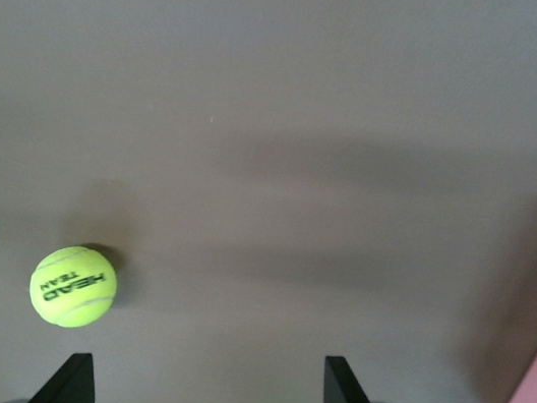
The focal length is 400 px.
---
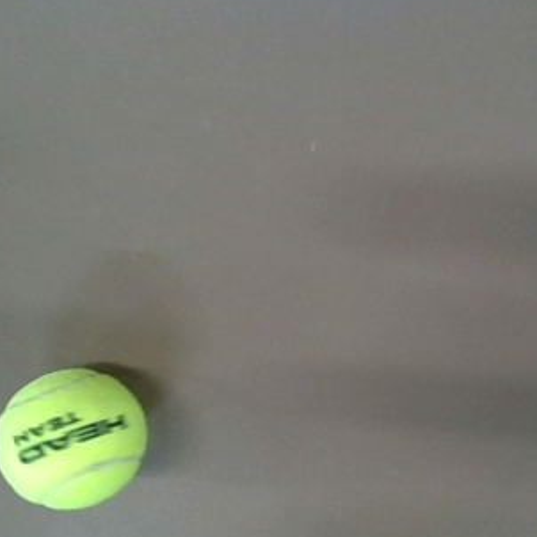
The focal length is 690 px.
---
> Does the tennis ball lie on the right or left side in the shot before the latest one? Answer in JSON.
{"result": "left"}
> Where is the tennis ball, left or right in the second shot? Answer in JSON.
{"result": "left"}
